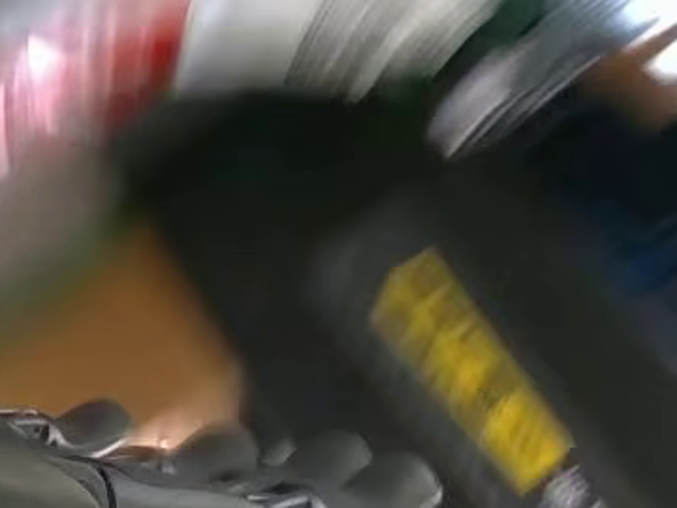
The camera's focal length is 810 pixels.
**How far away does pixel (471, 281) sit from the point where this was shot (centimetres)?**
36.7 centimetres.

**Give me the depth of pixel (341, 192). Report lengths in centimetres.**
38.8 centimetres.

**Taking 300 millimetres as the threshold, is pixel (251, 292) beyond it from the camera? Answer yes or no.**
Yes.

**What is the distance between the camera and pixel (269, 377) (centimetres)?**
36.0 centimetres.

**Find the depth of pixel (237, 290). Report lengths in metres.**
0.376 metres.

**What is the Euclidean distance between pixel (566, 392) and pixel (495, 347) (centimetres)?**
3.3 centimetres.

